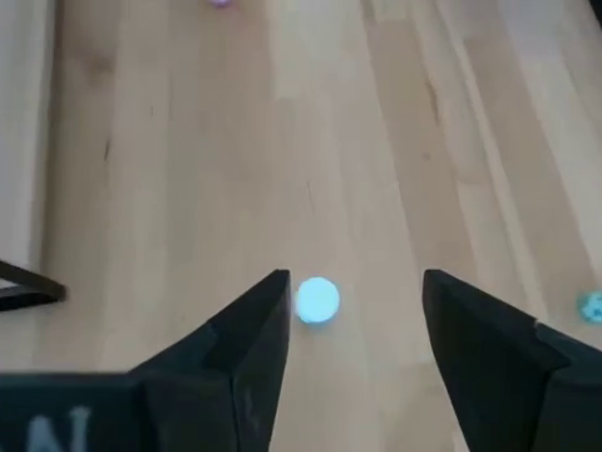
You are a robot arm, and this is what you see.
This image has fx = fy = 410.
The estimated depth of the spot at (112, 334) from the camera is 0.294 m.
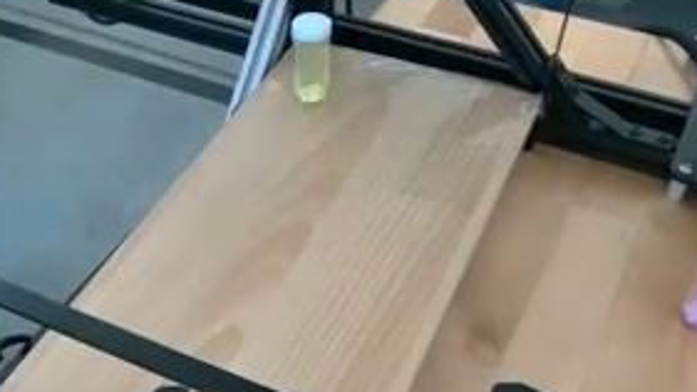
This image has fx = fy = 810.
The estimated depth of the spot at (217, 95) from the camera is 2.176 m.
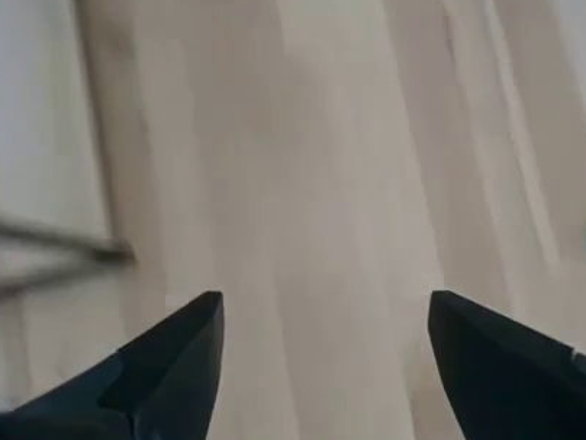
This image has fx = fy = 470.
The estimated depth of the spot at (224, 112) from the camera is 0.434 m.
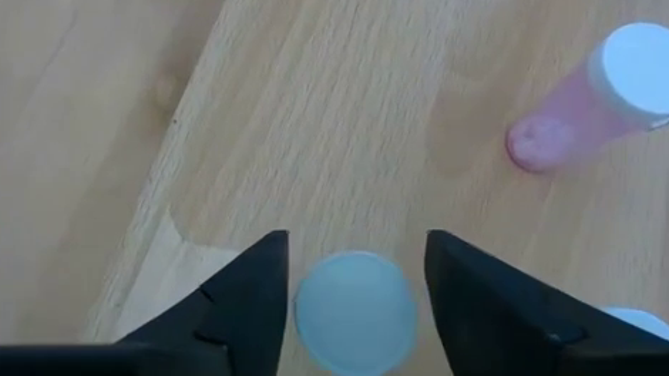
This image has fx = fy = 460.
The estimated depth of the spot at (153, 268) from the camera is 0.157 m.
